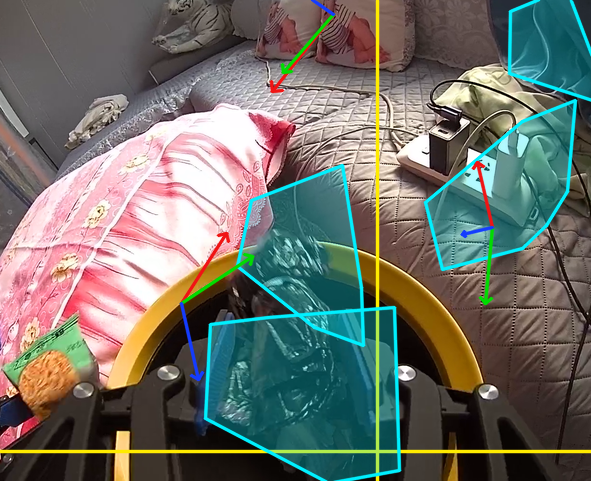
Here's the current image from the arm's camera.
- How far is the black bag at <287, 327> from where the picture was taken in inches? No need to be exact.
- 4 inches
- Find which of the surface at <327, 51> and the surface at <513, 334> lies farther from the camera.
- the surface at <327, 51>
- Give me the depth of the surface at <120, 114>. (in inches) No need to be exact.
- 60 inches
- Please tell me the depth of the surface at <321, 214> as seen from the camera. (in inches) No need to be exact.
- 19 inches
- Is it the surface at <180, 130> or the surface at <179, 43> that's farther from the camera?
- the surface at <179, 43>
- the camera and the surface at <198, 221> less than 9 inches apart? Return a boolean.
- false
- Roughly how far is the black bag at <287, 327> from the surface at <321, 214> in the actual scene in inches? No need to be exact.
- 15 inches
